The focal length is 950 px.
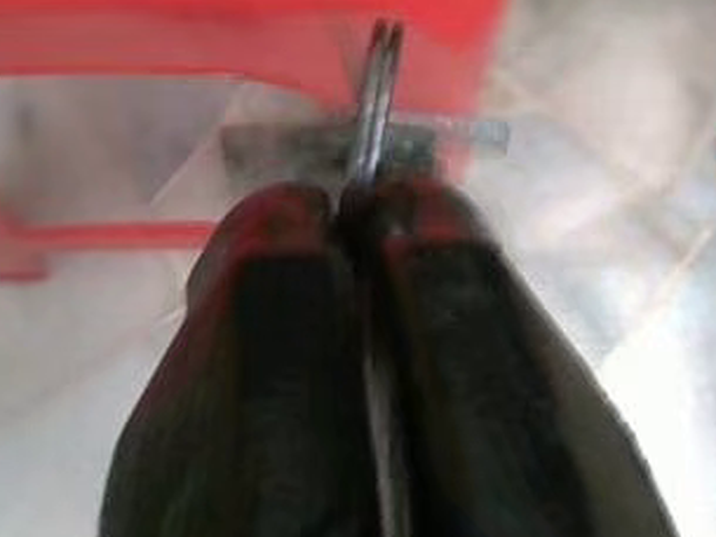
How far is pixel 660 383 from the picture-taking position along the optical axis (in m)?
0.693

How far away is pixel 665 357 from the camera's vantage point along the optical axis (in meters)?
0.695

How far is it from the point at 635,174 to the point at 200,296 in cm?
67.2

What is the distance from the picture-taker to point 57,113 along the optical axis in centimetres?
68.6

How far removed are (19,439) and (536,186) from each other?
408 mm

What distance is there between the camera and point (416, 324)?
6.8 centimetres

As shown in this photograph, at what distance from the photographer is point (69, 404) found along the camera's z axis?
667 millimetres

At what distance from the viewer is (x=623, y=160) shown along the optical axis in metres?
0.708

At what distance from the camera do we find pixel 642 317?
2.287 feet

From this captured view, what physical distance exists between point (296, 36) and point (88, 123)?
47.8cm

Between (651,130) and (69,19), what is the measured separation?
552mm

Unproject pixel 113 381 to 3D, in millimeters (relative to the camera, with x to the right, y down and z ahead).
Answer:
(-172, 78, 670)

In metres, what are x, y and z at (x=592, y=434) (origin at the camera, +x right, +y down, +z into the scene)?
(0.015, 0.011, 0.065)

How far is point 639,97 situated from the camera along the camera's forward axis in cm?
71.3

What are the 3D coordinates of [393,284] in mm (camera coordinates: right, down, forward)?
(3, 1, 73)

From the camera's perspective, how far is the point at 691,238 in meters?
0.704
